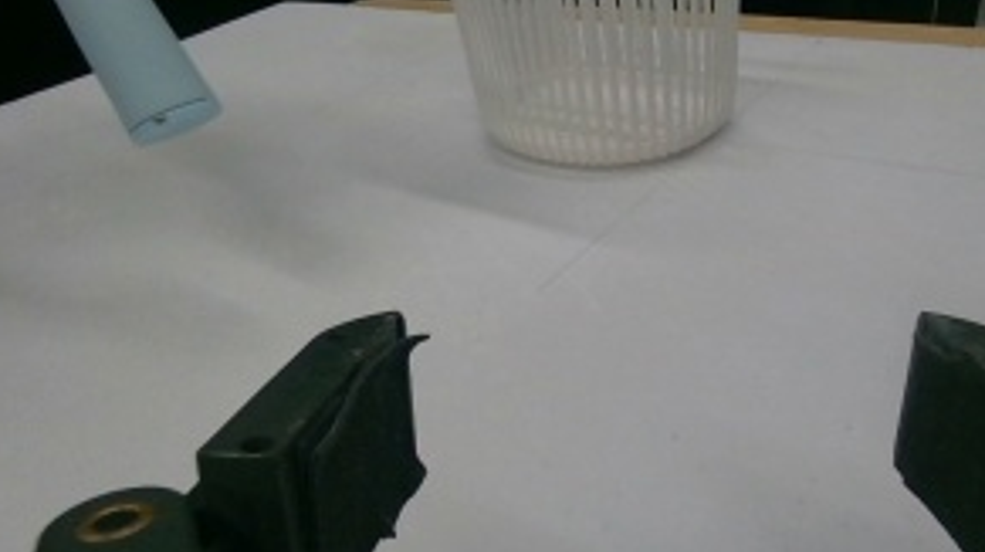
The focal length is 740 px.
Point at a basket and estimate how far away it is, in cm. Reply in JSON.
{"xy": [597, 15], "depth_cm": 28.7}
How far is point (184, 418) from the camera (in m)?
0.226
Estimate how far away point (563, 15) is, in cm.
28.5
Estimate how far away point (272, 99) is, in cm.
45.7
